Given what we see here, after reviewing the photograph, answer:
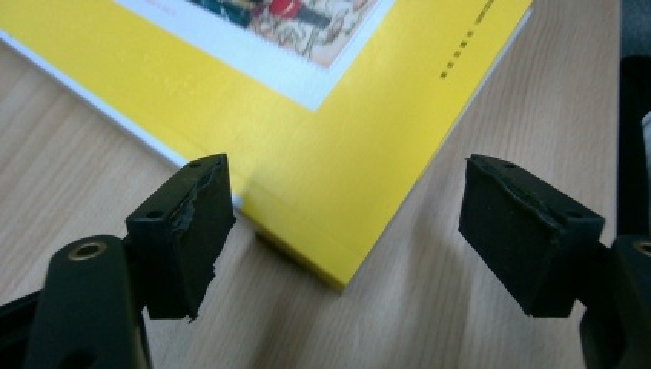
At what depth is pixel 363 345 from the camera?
9.8cm

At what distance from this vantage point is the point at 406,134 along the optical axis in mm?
100

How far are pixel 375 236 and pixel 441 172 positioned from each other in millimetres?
47

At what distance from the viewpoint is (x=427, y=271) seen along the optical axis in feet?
0.350

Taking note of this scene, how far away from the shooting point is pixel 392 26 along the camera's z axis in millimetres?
113

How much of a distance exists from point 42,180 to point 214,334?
0.290 feet

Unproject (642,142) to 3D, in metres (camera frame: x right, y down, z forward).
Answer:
(0.194, -0.026, 0.203)

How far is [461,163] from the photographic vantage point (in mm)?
124

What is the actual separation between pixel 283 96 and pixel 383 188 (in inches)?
1.71

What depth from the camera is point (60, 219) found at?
0.380ft

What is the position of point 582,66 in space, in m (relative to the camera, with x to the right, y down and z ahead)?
(0.113, -0.052, 0.145)

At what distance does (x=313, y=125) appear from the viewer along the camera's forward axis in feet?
0.336

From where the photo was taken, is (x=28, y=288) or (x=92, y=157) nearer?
(x=28, y=288)

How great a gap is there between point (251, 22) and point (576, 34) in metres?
0.148

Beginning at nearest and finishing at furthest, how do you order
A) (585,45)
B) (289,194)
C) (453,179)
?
(289,194), (453,179), (585,45)

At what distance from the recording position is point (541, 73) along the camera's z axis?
143 mm

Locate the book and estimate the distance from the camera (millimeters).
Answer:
(338, 191), 95 millimeters

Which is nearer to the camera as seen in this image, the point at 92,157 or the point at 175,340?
the point at 175,340
